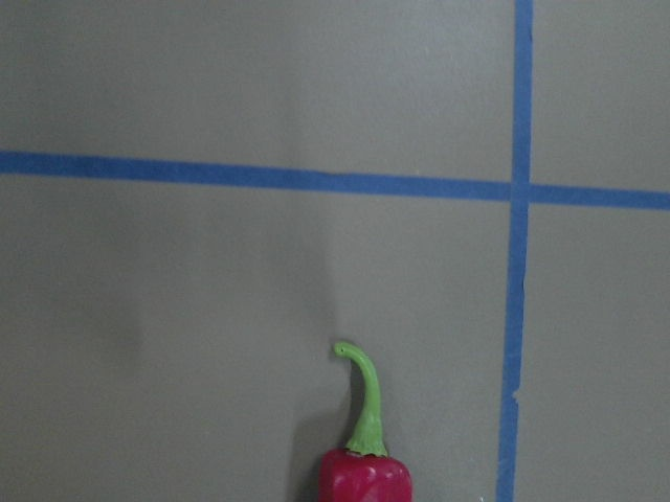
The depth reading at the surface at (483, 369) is 10 in.
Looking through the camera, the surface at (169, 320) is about 9 in away.
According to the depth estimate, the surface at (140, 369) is 9 in from the camera.
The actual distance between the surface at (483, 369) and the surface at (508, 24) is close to 7 in.
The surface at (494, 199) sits 9 in from the camera.
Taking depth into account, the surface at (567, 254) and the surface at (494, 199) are 2 in apart.
